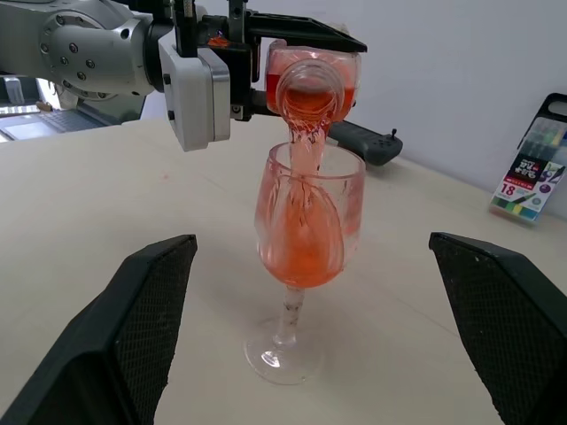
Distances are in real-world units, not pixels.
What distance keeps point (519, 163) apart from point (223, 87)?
0.524m

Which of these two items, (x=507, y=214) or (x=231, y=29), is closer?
(x=231, y=29)

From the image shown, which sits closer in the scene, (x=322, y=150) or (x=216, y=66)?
(x=216, y=66)

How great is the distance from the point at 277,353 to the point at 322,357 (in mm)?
38

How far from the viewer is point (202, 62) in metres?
0.164

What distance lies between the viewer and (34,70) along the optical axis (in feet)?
0.752

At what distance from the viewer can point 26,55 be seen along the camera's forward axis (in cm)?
22.4

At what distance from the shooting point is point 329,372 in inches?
10.91

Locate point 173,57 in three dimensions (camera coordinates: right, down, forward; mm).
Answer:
(-51, -74, 165)

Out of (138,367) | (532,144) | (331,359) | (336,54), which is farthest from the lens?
(532,144)

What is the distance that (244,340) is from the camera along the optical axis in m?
0.294

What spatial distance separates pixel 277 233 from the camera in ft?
0.682

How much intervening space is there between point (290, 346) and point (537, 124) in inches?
19.93

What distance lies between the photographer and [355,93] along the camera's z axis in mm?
208

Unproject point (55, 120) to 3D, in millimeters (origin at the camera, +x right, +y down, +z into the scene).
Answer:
(-677, -280, 1042)

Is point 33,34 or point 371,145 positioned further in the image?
point 371,145

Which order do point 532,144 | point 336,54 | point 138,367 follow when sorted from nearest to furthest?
point 138,367
point 336,54
point 532,144

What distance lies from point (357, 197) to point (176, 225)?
0.882ft

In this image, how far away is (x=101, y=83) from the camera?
0.756 ft

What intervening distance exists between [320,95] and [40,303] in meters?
0.293

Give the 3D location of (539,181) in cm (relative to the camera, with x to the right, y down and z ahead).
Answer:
(37.8, -4.6, 50.3)

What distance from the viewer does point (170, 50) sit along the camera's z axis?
172mm

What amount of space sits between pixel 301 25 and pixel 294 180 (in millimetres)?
96
